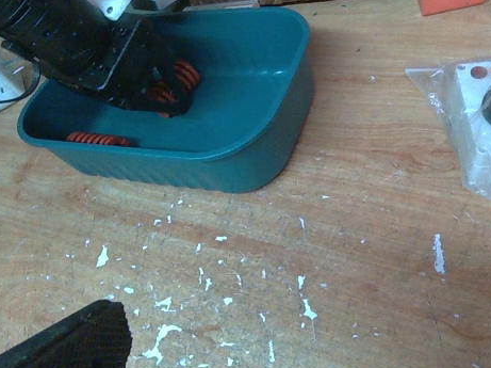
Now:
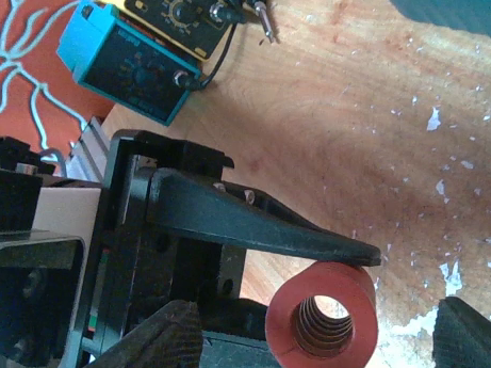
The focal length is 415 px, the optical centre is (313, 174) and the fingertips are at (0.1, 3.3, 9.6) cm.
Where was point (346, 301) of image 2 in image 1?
out of view
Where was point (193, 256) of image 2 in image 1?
out of view
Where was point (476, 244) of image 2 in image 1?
[134, 361]
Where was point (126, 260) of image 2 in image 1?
out of view
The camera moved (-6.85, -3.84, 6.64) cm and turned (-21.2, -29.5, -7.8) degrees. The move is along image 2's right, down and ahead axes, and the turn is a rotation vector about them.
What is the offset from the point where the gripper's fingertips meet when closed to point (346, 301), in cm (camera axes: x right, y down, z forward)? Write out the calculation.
In image 1: out of view, so can't triangulate
Depth ≈ 10.8 cm
Right of the camera = (x - centre x) · depth / focal length = (346 - 313) · 10.8 / 415 = 0.9 cm
Down from the camera = (y - centre y) · depth / focal length = (301 - 174) · 10.8 / 415 = 3.3 cm
Offset = (right, down, depth) - fingertips = (0.9, 3.3, 10.8) - (0.1, 3.3, 9.6) = (0.8, 0.0, 1.2) cm
Between the fingers? maybe
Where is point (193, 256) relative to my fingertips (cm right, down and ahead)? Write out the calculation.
In image 1: out of view, so can't triangulate
Depth ≈ 17.5 cm
Right of the camera = (x - centre x) · depth / focal length = (193 - 313) · 17.5 / 415 = -5.1 cm
Down from the camera = (y - centre y) · depth / focal length = (256 - 174) · 17.5 / 415 = 3.5 cm
Offset = (right, down, depth) - fingertips = (-5.1, 3.5, 17.5) - (0.1, 3.3, 9.6) = (-5.2, 0.2, 7.9) cm
Between the fingers? no
